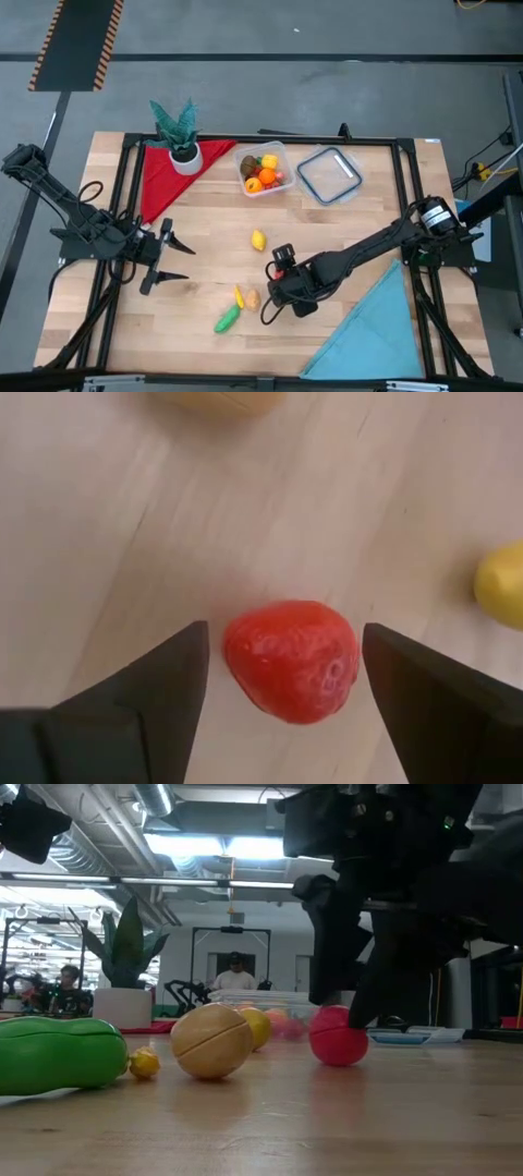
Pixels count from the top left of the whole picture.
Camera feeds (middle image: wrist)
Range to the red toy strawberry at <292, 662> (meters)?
around 0.108 m
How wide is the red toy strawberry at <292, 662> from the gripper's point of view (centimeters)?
around 4.2 cm
